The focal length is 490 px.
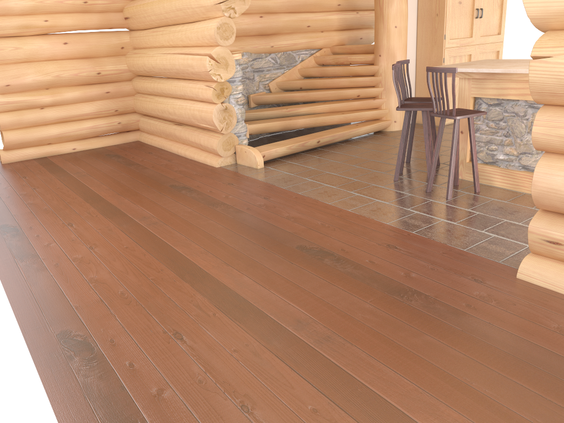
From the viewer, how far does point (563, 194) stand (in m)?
3.10

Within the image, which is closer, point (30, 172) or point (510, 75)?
point (510, 75)

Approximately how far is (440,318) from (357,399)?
0.91 m

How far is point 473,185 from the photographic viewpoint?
17.8 ft

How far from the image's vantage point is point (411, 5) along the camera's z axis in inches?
331

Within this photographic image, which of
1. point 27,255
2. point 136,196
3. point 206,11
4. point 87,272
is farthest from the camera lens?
point 206,11

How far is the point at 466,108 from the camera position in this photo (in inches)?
213

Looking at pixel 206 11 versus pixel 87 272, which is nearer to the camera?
pixel 87 272

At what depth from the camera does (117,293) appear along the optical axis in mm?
3598

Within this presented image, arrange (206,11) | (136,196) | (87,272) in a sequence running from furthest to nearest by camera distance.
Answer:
1. (206,11)
2. (136,196)
3. (87,272)

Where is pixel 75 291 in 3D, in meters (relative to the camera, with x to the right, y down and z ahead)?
(-1.56, 0.60, 3.68)

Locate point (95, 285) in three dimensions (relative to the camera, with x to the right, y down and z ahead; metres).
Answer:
(-1.43, 0.57, 3.75)

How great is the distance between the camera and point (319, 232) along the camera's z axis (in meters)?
4.46

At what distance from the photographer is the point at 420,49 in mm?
8658

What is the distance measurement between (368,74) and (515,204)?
444 centimetres

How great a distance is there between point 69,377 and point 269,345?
113cm

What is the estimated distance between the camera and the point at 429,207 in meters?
4.86

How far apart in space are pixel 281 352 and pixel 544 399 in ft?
4.42

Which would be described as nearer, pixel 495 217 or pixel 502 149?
pixel 495 217

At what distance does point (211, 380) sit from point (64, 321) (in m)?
1.28

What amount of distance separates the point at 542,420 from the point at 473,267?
60.0 inches

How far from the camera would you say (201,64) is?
6.52 m

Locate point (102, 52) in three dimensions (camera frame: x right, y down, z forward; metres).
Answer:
(-3.16, -2.80, 8.58)
